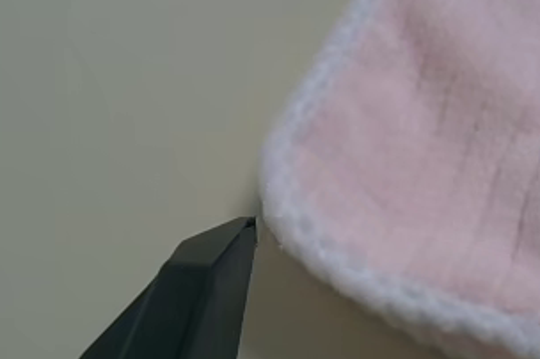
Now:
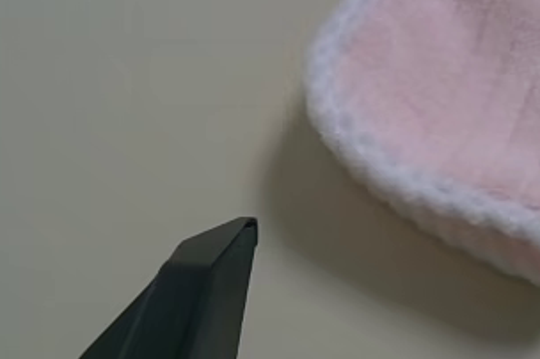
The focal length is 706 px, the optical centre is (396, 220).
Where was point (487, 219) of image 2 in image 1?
[460, 326]
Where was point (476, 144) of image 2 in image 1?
[444, 237]
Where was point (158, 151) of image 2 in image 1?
[105, 253]
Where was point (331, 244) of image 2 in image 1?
[294, 348]
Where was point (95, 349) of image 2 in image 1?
on the gripper
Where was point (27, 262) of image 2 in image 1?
out of view
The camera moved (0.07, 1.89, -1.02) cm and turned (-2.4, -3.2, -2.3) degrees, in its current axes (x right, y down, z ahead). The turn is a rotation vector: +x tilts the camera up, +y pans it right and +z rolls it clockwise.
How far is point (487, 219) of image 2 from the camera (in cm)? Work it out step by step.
Same point in image 1: (460, 326)
Lens distortion: small
Corrected for the turn = (460, 326) rotated by (2.4, 3.2, 2.3) degrees = (496, 300)
Shift in y = 300 − 219 = 81 px
Pixels from centre = 300 − 220 = 80 px
Depth = (focal length × move down − pixels from centre × move ahead) ÷ shift = (706 × 1.89 − 80 × (-1.02)) ÷ 81 = (1334.34 − (-81.6)) ÷ 81 = 1415.94 ÷ 81 = 17.5 cm
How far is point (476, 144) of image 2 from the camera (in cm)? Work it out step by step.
Same point in image 1: (444, 237)
Lens distortion: small
Corrected for the turn = (444, 237) rotated by (2.4, 3.2, 2.3) degrees = (484, 210)
Shift in y = 210 − 144 = 66 px
Pixels from centre = 210 − 220 = -10 px
Depth = (focal length × move down − pixels from centre × move ahead) ÷ shift = (706 × 1.89 − (-10) × (-1.02)) ÷ 66 = (1334.34 − 10.2) ÷ 66 = 1324.14 ÷ 66 = 20.1 cm
